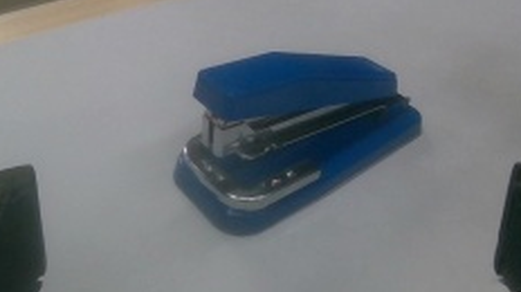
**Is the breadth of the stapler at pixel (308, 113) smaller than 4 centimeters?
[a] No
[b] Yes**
a

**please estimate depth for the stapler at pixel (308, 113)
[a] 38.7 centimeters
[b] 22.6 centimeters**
b

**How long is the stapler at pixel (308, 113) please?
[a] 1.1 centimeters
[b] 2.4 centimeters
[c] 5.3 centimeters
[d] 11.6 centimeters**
d

